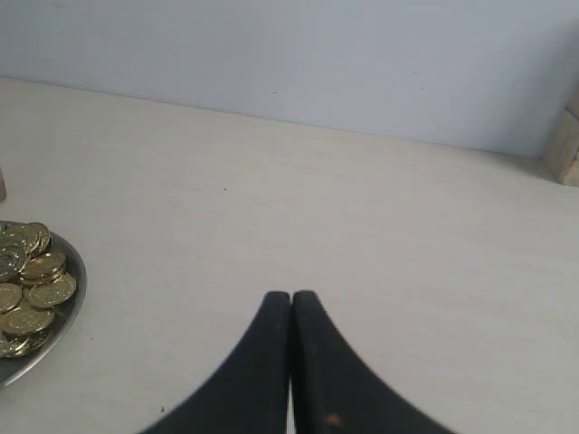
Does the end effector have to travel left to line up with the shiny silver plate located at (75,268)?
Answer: Yes
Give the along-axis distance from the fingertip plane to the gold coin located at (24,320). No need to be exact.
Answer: Around 17 cm
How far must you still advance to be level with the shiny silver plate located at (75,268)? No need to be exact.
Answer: Around 22 cm
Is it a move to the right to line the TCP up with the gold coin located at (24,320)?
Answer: No
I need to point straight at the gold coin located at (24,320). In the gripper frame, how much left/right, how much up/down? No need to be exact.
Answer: Left: 18 cm / down: 12 cm
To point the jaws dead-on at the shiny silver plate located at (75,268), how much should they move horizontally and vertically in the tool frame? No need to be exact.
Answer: Left: 17 cm / down: 10 cm
